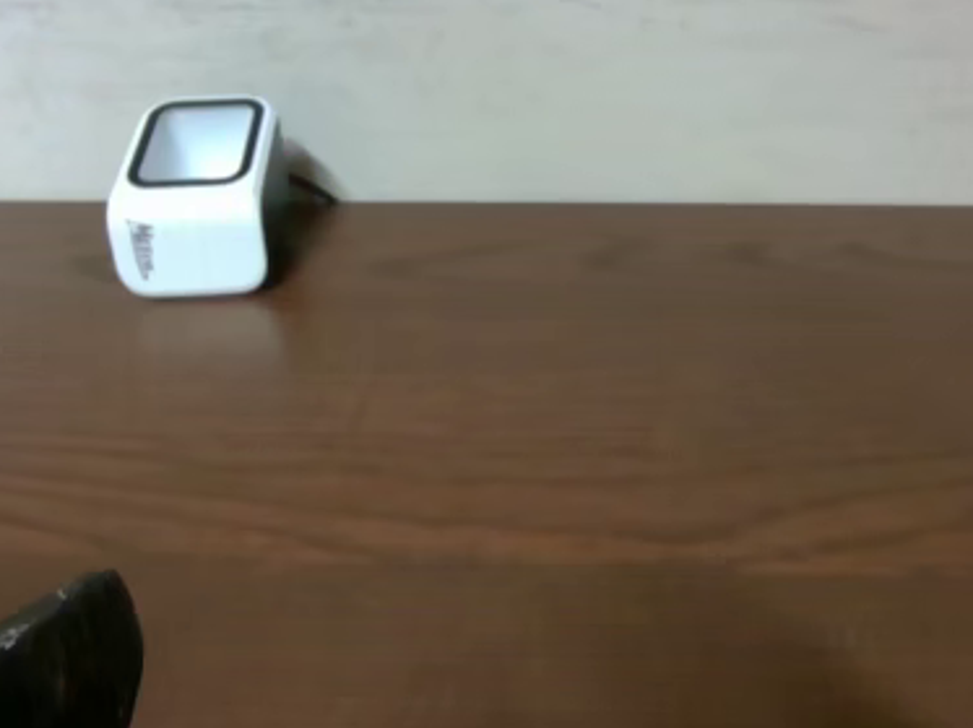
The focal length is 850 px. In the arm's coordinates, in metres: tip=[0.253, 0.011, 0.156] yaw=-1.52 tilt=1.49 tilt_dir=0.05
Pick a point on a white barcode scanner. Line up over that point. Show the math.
White barcode scanner: at (186, 201)
Going straight down, the gripper lands: below the image
Offset right in the image ≈ -0.205 m
Offset up in the image ≈ 0.373 m
Image right, in the arm's axes = (cos(yaw), sin(yaw)) = (cos(-1.52), sin(-1.52)) = (0.051, -0.999)
Image up, in the arm's axes = (-sin(yaw), cos(yaw)) = (0.999, 0.051)
Move = offset right × image right + offset up × image up = -0.205 × (0.051, -0.999) + 0.373 × (0.999, 0.051) = (0.362, 0.224) m
New position = tip + move = (0.253, 0.011) + (0.362, 0.224) = (0.615, 0.235) m
Length of the move = √(0.362² + 0.224²) = 0.426 m
Already lined up (within 0.02 m)? 0.426 ≥ 0.02, so no
